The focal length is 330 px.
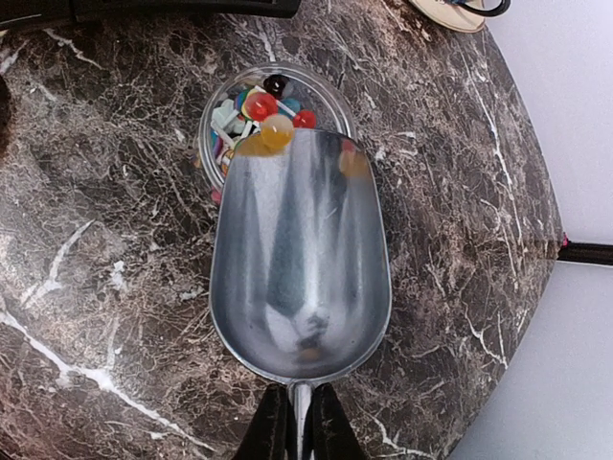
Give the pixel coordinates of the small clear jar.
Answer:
(268, 105)

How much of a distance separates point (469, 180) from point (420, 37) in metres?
0.163

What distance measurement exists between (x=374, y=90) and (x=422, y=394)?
0.306 metres

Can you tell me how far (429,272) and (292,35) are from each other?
24.2 cm

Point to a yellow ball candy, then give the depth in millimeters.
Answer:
(278, 132), 129 millimeters

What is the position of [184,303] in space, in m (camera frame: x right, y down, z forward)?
(-0.072, 0.046, 0.196)

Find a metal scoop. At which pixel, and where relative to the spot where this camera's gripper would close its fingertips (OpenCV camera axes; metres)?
[302,259], offset (0.001, -0.042, 0.023)

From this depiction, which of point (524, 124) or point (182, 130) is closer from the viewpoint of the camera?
point (182, 130)

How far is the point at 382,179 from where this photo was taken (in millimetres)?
264

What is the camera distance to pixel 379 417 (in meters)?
0.277

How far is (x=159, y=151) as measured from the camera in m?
0.186

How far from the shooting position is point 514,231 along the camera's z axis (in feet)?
1.241

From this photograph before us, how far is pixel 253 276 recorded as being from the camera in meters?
0.114

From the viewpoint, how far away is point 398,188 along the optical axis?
273 millimetres

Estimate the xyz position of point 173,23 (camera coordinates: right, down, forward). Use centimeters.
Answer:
(-8.5, -14.1, 18.3)

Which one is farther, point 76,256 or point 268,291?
point 76,256

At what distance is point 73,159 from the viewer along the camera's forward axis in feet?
0.530

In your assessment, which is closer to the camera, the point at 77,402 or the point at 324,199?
the point at 324,199

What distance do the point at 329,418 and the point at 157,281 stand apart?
0.493 ft

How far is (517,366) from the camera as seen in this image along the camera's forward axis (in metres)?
0.406
